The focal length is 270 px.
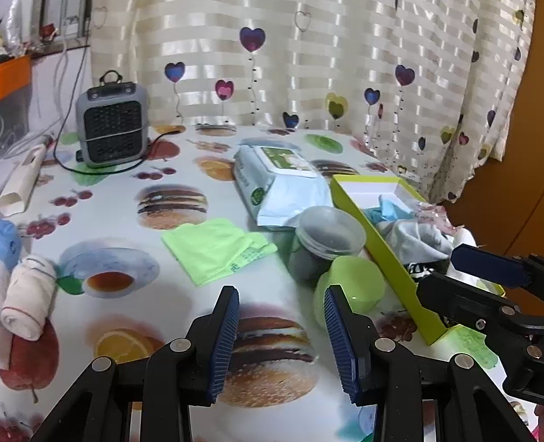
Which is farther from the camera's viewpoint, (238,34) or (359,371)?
(238,34)

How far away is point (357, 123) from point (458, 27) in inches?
19.70

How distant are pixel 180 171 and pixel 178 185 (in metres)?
0.042

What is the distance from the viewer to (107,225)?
11.30 inches

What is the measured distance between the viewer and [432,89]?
67.8cm

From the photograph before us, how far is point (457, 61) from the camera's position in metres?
0.609

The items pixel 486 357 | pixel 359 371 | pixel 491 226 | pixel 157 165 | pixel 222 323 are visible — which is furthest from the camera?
pixel 491 226

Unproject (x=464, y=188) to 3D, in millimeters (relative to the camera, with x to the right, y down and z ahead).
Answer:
(793, -135, 916)

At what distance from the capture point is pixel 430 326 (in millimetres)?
226

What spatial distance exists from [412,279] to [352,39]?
593mm

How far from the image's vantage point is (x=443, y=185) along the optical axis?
3.044 ft

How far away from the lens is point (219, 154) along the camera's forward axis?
0.474 meters

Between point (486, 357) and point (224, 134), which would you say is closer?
point (486, 357)

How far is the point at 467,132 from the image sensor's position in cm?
75.6

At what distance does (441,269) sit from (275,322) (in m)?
0.203

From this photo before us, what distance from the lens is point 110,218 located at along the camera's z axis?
29.7 centimetres

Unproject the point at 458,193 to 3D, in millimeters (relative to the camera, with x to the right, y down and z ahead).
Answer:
(727, -109, 877)
